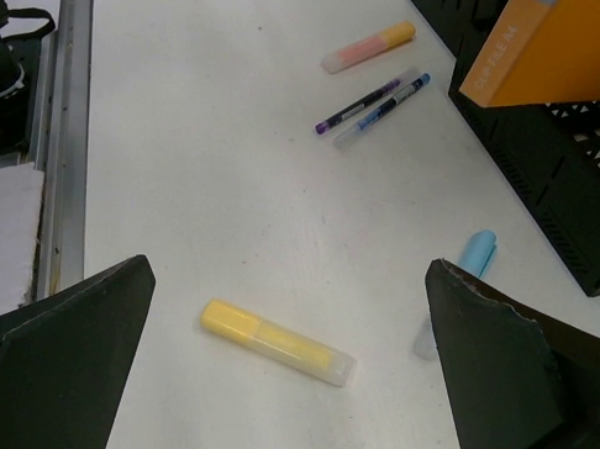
Looking through the wrist camera, on which side of the gripper would you not find the yellow highlighter @ (225, 320): right or left? -> right
Claim one: the yellow highlighter @ (225, 320) sits left of the blue highlighter @ (477, 258). Claim two: the yellow highlighter @ (225, 320) sits right of the blue highlighter @ (477, 258). Which claim is false, the first claim or the second claim? -> the second claim
